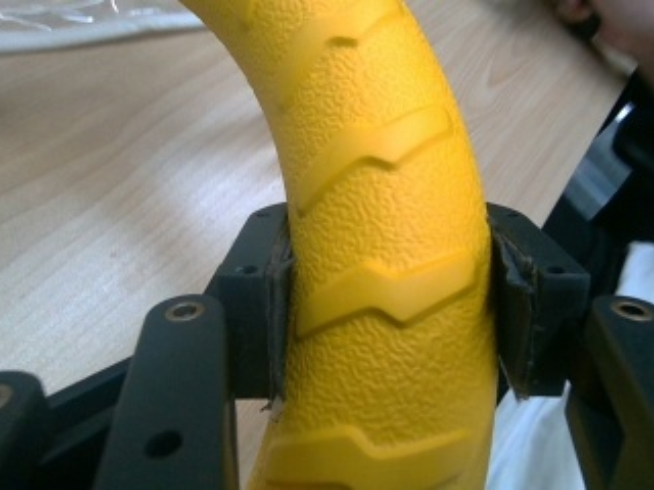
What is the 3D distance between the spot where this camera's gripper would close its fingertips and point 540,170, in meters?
0.292

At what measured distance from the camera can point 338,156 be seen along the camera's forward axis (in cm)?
8.2

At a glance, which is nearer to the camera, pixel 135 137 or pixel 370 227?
pixel 370 227

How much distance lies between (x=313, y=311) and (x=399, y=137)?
0.035 metres

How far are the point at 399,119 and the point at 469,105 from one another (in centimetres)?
29.4

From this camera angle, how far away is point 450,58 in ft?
1.166

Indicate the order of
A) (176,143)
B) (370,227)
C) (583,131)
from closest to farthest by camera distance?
(370,227) → (176,143) → (583,131)

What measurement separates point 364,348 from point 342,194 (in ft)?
0.090

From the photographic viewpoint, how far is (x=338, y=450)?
0.246 ft

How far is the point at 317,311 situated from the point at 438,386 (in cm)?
2.5

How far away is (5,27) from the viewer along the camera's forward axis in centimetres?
23.5

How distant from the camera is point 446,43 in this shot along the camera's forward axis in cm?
36.0

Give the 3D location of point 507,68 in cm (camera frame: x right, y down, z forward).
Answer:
(15.9, -15.5, 37.9)

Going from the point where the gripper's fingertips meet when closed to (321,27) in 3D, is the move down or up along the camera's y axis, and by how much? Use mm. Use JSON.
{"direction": "up", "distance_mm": 43}

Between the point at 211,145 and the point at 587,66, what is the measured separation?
15.52 inches

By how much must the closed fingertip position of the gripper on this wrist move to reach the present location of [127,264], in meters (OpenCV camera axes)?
(-0.112, 0.007, 0.107)

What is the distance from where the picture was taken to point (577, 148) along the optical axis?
379 mm

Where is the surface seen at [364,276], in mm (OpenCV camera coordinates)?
(7, 6, 77)

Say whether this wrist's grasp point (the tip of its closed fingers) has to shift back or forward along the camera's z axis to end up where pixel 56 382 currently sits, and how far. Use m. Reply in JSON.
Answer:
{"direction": "forward", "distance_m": 0.081}

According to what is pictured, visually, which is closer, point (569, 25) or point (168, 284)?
point (168, 284)

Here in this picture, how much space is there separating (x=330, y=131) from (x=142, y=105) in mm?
201

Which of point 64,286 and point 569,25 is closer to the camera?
point 64,286

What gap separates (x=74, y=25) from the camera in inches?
9.82

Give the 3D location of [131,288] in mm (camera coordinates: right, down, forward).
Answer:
(-91, 21, 214)

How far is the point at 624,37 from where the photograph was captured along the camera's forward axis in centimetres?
41.1

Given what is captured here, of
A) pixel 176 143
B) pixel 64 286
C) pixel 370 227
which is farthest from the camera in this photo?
pixel 176 143

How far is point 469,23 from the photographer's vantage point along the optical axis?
0.381 metres
